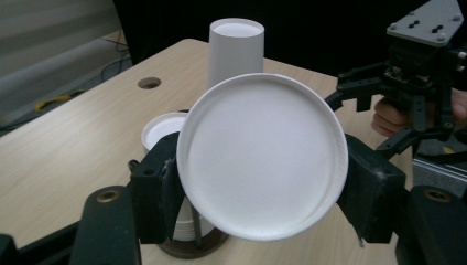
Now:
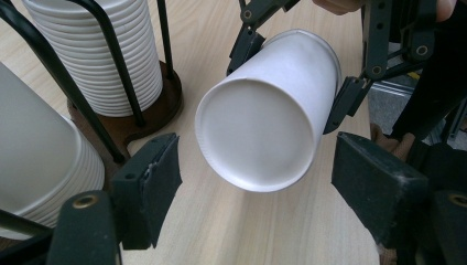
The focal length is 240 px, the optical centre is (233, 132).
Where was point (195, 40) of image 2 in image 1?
hidden
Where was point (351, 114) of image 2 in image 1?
moved
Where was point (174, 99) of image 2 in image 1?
hidden
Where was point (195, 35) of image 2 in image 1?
hidden
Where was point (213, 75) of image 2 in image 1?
hidden
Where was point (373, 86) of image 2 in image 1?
[436, 169]
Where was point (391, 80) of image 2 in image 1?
[458, 165]
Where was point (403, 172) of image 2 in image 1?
on the gripper
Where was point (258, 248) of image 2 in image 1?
out of view
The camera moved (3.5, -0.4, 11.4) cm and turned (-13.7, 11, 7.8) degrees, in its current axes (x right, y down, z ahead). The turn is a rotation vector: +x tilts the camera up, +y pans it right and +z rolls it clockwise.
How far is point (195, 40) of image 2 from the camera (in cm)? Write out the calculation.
Same point in image 1: hidden, so can't triangulate
Depth: about 31.1 cm
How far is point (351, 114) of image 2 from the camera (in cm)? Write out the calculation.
Same point in image 1: it moved, so can't triangulate
Depth: about 14.5 cm
